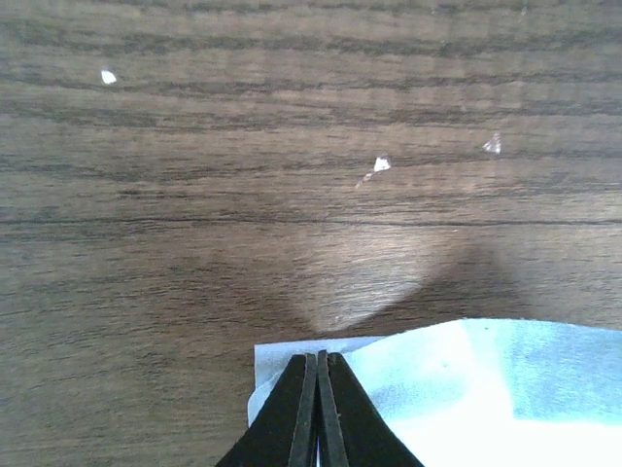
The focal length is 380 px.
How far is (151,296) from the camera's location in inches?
3.62

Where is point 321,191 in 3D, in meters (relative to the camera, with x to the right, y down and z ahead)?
(0.002, -0.012, 0.098)

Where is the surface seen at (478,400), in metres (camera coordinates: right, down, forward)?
(0.050, 0.050, 0.116)

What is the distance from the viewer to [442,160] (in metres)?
0.104

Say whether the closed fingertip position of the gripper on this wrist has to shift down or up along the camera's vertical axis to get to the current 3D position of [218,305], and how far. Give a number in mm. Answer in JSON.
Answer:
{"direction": "up", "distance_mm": 18}

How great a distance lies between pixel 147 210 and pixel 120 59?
0.115 feet

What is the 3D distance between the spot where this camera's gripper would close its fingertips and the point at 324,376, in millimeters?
17

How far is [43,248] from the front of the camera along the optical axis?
8.7 cm

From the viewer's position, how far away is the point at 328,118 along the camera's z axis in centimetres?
9.7

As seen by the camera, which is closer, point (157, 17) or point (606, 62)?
point (157, 17)

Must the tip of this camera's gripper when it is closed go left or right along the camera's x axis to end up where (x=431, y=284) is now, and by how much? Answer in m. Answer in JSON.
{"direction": "right", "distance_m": 0.032}

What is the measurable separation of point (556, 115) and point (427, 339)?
7.5cm

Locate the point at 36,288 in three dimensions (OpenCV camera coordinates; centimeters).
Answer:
(-6.5, 1.2, 8.7)

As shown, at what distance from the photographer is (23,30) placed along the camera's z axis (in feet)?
0.273

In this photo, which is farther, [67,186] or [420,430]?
[420,430]

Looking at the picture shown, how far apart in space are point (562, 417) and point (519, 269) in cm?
5.0

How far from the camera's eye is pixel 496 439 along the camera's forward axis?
12.1 centimetres

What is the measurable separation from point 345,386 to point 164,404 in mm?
50

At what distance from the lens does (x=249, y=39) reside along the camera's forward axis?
0.092 m

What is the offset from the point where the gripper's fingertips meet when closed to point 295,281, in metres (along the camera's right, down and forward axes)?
(-0.005, -0.023, 0.003)

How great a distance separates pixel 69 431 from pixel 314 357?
0.204 ft

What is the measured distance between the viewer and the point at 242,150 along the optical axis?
9.4 centimetres

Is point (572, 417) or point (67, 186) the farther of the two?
point (572, 417)

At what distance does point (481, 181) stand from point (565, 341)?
0.188 feet

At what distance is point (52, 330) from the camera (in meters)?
0.088
